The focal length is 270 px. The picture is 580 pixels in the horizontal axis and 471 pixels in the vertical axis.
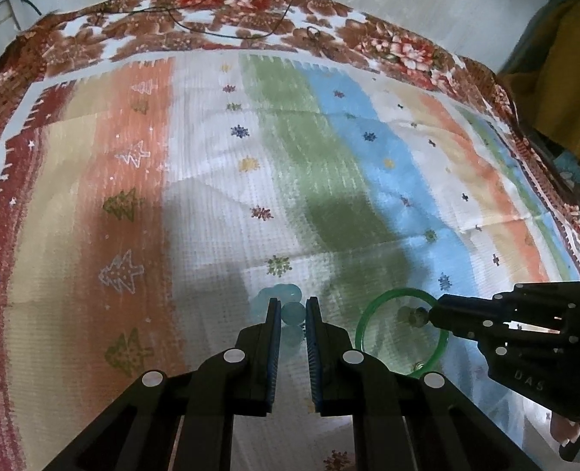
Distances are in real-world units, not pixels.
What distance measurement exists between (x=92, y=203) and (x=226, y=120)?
186mm

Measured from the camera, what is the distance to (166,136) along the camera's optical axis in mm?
265

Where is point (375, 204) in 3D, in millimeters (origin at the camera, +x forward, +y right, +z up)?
(294, 99, 36)

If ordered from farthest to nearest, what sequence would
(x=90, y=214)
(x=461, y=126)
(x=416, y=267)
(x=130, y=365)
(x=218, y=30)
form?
(x=461, y=126) > (x=218, y=30) > (x=416, y=267) > (x=90, y=214) > (x=130, y=365)

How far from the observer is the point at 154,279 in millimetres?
190

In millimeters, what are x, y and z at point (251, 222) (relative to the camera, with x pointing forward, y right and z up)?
(239, -35, 12)

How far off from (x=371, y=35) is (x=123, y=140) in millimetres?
764

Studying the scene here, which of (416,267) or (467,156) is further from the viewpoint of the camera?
(467,156)

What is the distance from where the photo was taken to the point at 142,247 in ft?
0.651

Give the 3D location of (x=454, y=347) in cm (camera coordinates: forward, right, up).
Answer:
(22.7, 17.8, -11.9)

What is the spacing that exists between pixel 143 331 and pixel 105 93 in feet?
1.147

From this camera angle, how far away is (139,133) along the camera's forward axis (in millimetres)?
255

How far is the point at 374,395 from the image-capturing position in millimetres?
60

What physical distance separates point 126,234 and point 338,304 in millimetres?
196

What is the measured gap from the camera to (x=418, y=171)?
354 millimetres

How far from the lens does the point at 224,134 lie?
28.7cm

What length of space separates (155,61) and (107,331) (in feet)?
1.409

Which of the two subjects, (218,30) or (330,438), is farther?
(218,30)

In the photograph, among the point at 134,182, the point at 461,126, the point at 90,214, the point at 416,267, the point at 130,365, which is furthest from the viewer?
the point at 461,126

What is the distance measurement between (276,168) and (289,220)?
6.5 centimetres

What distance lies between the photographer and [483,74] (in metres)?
0.745

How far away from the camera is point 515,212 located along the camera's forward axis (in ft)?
1.370

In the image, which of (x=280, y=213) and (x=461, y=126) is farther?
(x=461, y=126)
